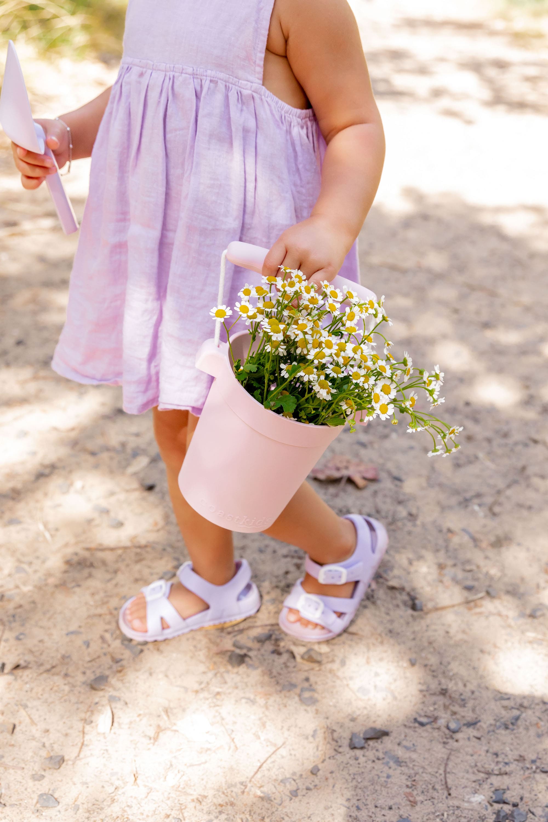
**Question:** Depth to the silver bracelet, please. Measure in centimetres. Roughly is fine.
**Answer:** The silver bracelet sits about 90 cm away.

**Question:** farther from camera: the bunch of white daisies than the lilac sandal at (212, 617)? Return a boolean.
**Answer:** false

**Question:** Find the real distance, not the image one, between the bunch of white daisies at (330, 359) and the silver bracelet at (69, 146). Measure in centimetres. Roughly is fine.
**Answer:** Around 33 cm.

